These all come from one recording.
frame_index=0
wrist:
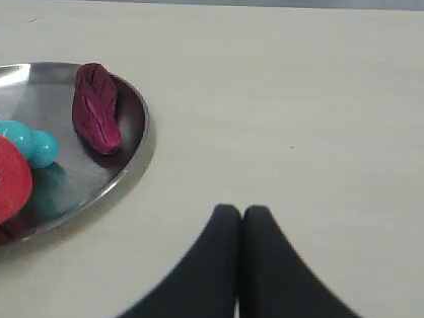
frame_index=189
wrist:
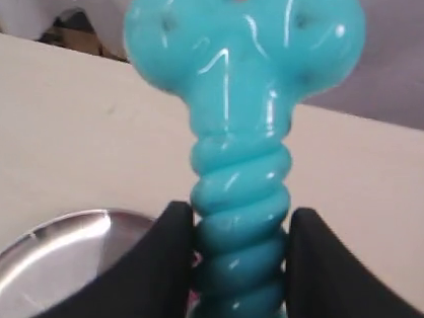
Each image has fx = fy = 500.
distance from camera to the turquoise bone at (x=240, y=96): 11.3 cm
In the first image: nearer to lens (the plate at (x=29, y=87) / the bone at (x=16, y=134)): the bone
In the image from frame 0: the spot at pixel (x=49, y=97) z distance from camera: 49.9 cm
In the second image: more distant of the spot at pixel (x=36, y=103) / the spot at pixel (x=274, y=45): the spot at pixel (x=36, y=103)
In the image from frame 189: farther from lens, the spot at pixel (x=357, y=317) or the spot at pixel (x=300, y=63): the spot at pixel (x=300, y=63)
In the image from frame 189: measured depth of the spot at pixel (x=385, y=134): 53.5 cm
